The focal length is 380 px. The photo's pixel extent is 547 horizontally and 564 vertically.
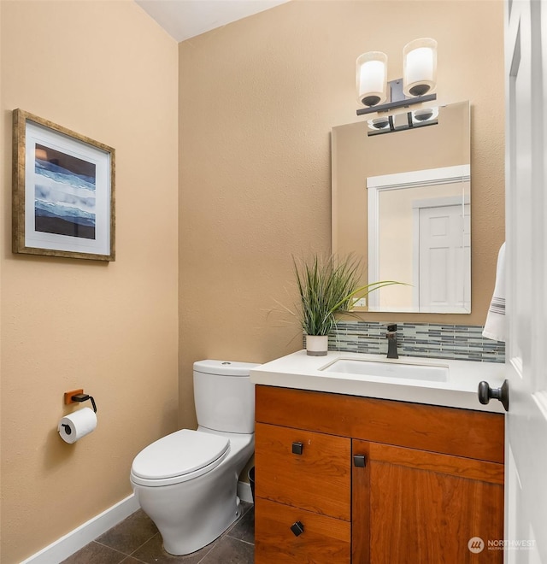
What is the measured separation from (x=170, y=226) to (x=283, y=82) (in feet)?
3.43

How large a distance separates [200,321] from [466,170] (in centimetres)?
161

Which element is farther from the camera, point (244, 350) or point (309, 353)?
point (244, 350)

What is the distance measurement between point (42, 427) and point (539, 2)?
1.98 meters

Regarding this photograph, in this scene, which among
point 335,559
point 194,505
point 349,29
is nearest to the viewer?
point 335,559

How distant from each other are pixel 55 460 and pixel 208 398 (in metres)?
0.72

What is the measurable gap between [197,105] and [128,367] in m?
1.59

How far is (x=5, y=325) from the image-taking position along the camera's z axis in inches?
57.8

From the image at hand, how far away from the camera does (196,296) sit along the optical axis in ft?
7.61

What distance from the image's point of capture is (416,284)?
1754 mm

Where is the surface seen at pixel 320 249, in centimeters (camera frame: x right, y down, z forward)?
(25, -17, 198)

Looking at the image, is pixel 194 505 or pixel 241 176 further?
pixel 241 176

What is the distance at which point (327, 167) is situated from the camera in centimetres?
196

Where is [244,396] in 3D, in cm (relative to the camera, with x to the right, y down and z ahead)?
(-15, 59, 197)

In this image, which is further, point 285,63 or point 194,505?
point 285,63

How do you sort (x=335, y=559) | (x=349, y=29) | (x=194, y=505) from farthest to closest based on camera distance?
(x=349, y=29), (x=194, y=505), (x=335, y=559)

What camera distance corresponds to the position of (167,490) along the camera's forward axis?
4.84 feet

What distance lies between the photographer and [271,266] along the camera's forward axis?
2102mm

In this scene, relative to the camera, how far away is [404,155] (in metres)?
1.78

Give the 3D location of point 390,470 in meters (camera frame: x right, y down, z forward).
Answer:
(0.38, 0.61, 1.24)

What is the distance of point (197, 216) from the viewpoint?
2.32 meters

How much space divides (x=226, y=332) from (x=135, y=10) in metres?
1.84

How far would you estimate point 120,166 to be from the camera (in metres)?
1.99
